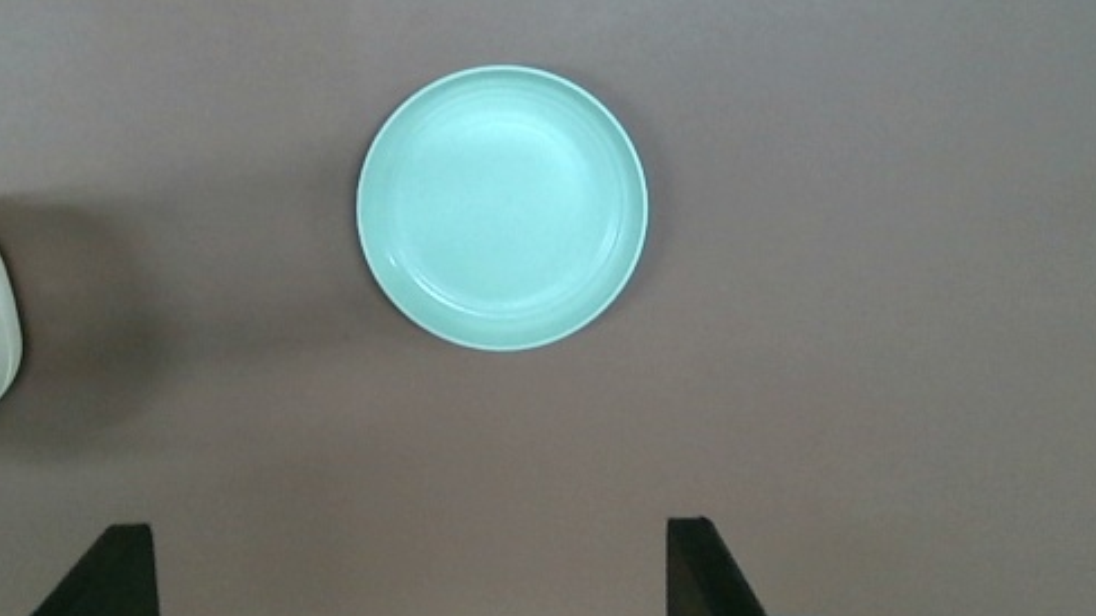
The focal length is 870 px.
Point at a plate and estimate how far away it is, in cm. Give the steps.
Location: (500, 211)
Edges: (357, 208), (646, 208)
Size in the image = 646 − 357 = 289 px
Actual size ≈ 19.9 cm
Distance from the camera = focal length × actual size / size in the image = 870 × 19.9 / 289 = 59.9 cm
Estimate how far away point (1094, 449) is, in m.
0.637
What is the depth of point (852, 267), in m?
0.616
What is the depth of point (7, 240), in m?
0.633
